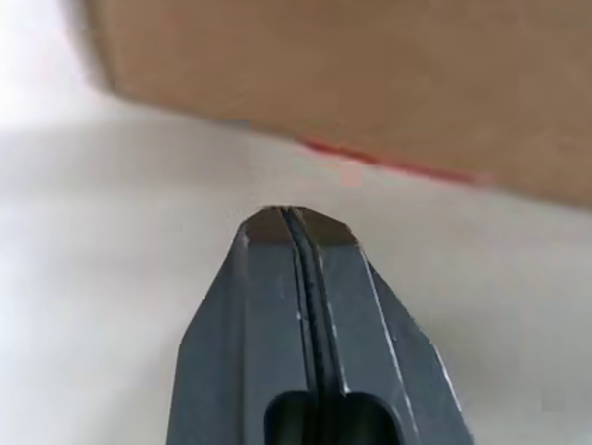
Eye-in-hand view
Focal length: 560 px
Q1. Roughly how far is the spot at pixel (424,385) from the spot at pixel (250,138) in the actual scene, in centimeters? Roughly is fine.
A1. 6 centimeters

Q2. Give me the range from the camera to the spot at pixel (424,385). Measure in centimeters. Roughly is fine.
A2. 6 centimeters

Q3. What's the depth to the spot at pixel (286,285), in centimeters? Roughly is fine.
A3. 6 centimeters

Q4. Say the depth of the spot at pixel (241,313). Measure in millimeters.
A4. 61 millimeters

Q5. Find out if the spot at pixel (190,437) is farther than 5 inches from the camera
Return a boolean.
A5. false

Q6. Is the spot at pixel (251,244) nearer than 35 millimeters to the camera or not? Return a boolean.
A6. false

